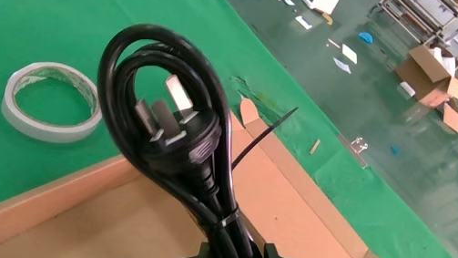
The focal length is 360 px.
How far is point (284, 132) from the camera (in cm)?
55.8
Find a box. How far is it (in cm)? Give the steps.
Position in the image: (433, 85)
Edge pixels: (407, 59), (449, 99)
Size in pixels = √((449 - 407)² + (99 - 59)²) = 58 px
Actual size ≈ 57.7 cm
Depth = focal length × actual size / size in pixels = 360 × 57.7 / 58 = 358.1 cm
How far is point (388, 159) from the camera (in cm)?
263.0
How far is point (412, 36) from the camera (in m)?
5.814
